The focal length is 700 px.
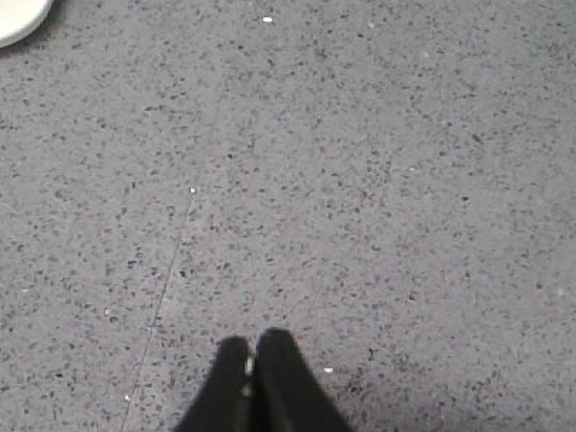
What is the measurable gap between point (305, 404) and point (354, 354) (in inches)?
7.76

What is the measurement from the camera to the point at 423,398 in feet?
0.915

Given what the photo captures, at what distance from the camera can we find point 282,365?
0.101 metres

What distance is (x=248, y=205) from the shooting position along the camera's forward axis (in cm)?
30.6

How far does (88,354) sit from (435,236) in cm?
15.4

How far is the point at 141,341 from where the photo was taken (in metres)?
0.275

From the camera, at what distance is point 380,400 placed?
277 millimetres

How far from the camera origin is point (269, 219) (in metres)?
0.304

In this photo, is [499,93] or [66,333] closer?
[66,333]

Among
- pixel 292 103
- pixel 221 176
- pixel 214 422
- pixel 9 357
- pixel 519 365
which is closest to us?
pixel 214 422

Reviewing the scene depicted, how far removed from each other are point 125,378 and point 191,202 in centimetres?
7.9

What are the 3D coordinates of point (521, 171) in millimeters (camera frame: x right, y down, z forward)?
(107, -21, 329)

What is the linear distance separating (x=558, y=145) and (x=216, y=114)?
16.1cm

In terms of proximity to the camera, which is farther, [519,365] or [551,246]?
[551,246]

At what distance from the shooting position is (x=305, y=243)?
301 millimetres

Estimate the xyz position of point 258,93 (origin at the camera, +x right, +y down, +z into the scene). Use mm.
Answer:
(-14, -59, 332)

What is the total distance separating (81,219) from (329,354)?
0.386 feet

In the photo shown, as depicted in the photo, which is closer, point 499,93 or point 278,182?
point 278,182

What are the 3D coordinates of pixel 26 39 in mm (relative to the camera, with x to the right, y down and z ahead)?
(-126, -85, 331)

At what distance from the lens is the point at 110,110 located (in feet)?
1.047

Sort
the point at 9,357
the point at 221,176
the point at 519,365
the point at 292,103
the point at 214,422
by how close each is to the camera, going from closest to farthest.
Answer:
the point at 214,422, the point at 9,357, the point at 519,365, the point at 221,176, the point at 292,103

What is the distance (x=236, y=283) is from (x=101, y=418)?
7.4 centimetres

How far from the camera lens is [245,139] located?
32.1 cm
